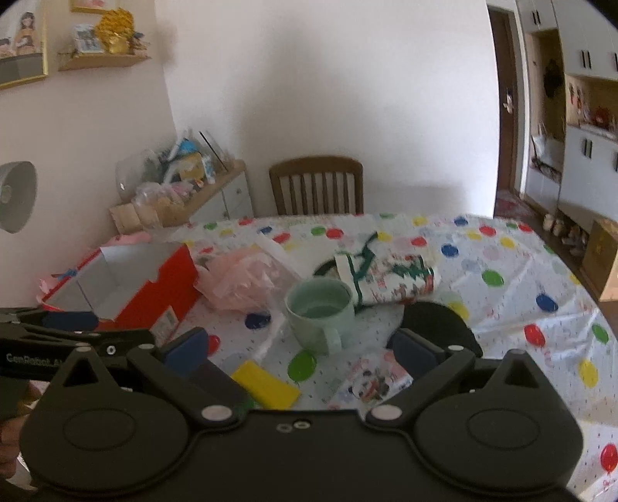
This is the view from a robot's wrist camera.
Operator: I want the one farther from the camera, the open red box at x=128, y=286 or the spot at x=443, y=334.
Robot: The more distant is the open red box at x=128, y=286.
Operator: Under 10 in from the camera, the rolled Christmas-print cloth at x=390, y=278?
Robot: no
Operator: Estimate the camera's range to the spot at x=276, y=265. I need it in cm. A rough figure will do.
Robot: 44 cm, roughly.
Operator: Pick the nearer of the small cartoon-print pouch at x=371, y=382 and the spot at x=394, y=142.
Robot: The small cartoon-print pouch at x=371, y=382 is nearer.
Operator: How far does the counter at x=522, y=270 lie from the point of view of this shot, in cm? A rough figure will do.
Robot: About 43 cm.
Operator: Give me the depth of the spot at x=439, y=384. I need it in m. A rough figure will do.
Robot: The depth is 0.07 m.
